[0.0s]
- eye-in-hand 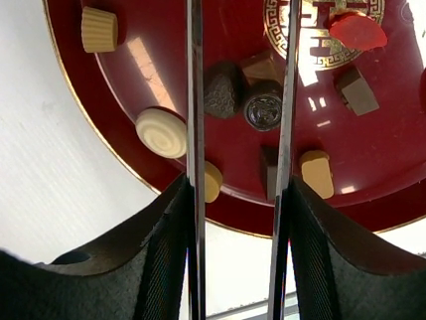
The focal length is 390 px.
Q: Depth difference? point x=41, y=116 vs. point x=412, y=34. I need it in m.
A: I'd say 0.050 m.
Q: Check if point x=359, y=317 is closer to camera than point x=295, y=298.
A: Yes.
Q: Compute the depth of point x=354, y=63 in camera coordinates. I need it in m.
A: 0.229 m or so.
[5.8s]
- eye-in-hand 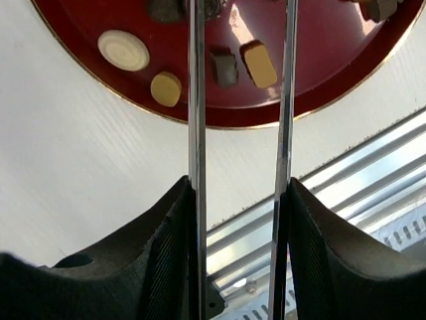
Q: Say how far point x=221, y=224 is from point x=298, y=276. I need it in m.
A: They're about 0.266 m apart.
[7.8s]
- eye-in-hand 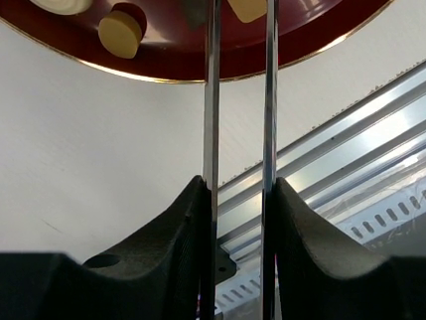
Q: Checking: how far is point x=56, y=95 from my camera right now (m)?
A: Depth: 0.266 m.
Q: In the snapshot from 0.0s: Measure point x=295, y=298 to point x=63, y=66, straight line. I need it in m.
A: Approximately 0.179 m.
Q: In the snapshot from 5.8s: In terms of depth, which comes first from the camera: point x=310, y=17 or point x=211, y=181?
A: Point x=310, y=17 is in front.
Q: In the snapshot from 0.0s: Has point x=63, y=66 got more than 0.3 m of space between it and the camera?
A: No.
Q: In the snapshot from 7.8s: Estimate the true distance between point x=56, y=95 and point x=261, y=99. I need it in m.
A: approx 0.137 m
